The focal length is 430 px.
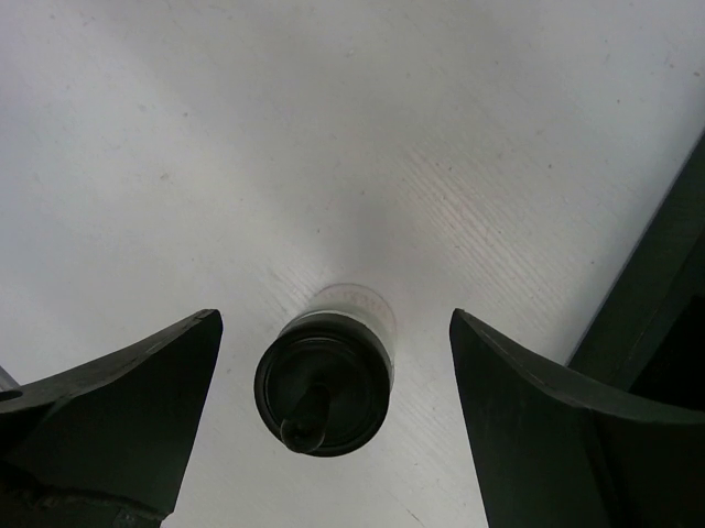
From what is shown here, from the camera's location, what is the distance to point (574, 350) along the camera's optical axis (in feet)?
0.92

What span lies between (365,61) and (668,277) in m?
0.21

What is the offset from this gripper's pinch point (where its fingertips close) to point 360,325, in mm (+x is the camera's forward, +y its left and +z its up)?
(54, -10, -9)

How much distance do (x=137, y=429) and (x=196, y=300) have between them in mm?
223

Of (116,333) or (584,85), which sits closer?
(584,85)

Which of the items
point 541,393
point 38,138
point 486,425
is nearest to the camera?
point 541,393

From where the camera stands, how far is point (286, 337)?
19.3 cm

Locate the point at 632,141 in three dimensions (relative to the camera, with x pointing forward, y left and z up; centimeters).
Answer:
(26.1, -17.2, 7.9)

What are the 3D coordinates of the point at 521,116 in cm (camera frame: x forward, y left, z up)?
(26.7, -10.5, 9.6)

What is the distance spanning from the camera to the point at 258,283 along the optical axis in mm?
299

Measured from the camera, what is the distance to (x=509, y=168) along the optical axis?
0.27 meters

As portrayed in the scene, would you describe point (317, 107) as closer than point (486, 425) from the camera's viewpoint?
No

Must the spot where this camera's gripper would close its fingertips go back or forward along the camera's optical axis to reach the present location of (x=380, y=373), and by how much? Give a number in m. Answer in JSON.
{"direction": "forward", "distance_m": 0.038}

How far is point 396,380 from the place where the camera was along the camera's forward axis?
298 mm

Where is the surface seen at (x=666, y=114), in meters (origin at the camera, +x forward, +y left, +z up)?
(0.257, -0.190, 0.094)

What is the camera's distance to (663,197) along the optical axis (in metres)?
0.26

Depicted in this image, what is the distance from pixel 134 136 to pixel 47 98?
0.07 meters

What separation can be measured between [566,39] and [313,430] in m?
0.27

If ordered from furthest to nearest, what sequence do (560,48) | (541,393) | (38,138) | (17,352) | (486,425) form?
(17,352)
(38,138)
(560,48)
(486,425)
(541,393)

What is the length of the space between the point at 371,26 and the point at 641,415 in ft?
0.90

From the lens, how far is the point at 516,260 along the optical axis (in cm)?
27.8

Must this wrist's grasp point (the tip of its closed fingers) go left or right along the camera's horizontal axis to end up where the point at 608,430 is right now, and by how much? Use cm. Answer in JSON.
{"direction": "right", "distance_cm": 4.1}

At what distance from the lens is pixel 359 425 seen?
187 mm

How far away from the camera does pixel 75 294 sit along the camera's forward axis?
316 millimetres

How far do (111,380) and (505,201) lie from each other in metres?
0.25

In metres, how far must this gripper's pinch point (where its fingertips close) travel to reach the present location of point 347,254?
0.14

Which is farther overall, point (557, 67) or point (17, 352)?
point (17, 352)
